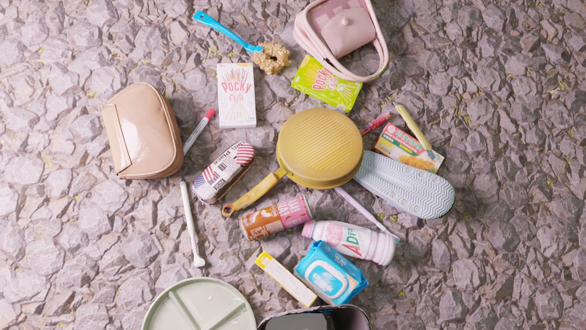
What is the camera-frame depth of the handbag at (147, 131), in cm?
90.2
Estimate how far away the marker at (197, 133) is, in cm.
95.2
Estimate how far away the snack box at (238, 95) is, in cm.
98.2
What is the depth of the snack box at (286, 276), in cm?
86.2
